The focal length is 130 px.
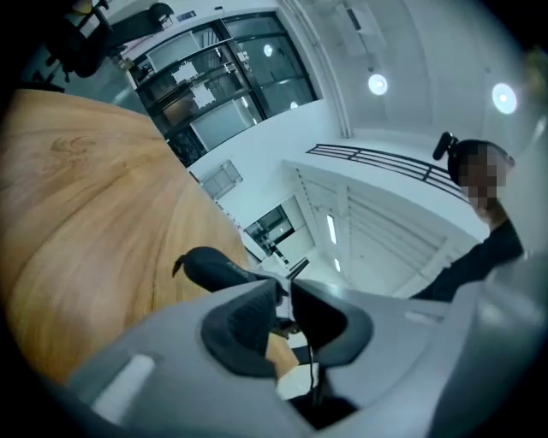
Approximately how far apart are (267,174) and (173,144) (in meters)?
2.322

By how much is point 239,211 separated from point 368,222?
3118 mm

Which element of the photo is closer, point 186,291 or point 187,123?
point 186,291

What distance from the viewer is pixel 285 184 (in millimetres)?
3701

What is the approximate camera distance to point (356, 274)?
3734 mm

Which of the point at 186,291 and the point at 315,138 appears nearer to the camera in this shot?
the point at 186,291

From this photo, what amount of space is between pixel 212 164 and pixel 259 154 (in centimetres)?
114.2

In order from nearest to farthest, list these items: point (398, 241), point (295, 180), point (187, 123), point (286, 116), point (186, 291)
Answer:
1. point (186, 291)
2. point (398, 241)
3. point (187, 123)
4. point (286, 116)
5. point (295, 180)

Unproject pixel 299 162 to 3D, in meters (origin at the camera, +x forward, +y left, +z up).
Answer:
(2.759, -0.423, 1.204)

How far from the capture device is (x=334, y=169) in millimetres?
1985

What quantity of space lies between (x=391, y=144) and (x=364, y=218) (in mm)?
2034

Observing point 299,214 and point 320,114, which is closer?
point 320,114

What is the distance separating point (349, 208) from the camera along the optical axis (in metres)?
2.508

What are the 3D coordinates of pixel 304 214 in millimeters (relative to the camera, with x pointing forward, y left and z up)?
(4593, -864, 78)

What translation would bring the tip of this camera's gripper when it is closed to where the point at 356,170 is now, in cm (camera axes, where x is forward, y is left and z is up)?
(162.0, -114.3, 74.7)

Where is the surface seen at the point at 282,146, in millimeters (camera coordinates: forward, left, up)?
(3142, -45, 1832)

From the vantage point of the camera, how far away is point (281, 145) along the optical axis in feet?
10.257

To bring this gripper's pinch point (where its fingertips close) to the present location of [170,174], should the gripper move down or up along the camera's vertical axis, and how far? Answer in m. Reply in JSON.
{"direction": "up", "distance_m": 0.234}

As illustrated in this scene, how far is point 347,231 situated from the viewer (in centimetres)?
296.6

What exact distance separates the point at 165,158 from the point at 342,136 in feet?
15.429

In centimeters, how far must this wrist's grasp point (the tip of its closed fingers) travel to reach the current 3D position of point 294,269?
624.1

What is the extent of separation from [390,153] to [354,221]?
1.585 meters

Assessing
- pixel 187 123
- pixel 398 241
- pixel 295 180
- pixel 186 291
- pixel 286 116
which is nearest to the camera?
pixel 186 291

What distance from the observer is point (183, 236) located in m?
0.333

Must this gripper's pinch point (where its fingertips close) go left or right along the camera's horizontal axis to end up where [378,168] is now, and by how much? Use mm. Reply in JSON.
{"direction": "right", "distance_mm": 1418}

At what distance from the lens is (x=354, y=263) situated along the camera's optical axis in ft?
11.561

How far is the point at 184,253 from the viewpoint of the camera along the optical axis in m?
0.291
